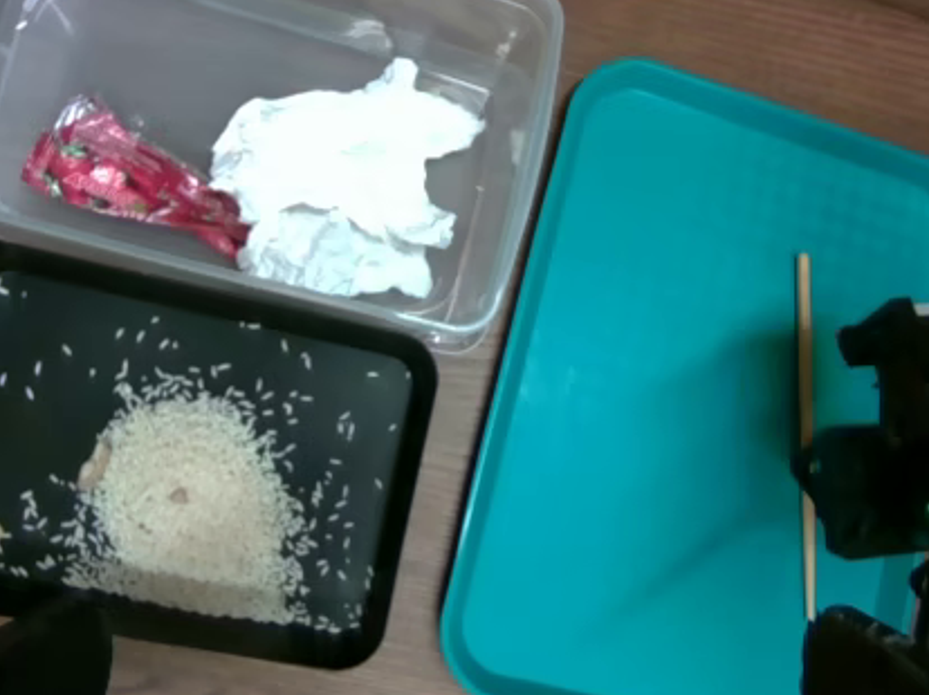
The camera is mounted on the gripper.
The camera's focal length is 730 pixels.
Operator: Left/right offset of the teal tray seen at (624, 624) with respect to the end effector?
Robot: That's 4.1 in to the right.
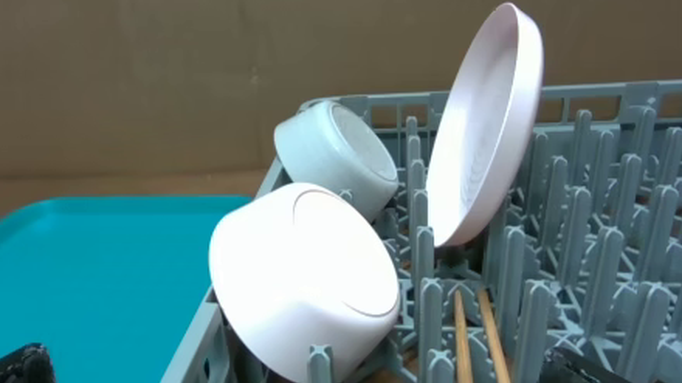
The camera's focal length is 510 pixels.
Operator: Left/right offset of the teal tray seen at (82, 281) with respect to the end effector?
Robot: That's 7.7 in to the left.
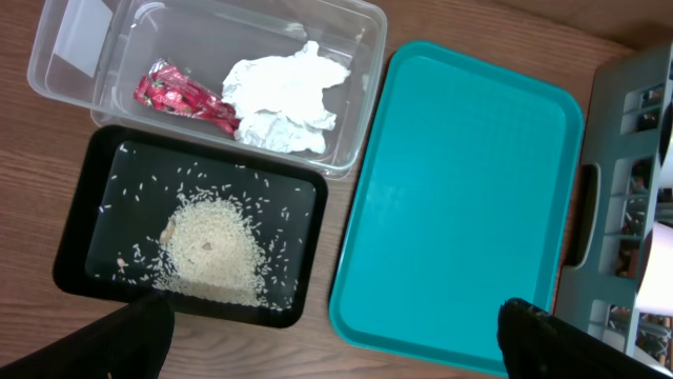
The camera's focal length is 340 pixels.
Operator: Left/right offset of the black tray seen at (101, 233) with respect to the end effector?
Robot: That's 11.0 in to the left.
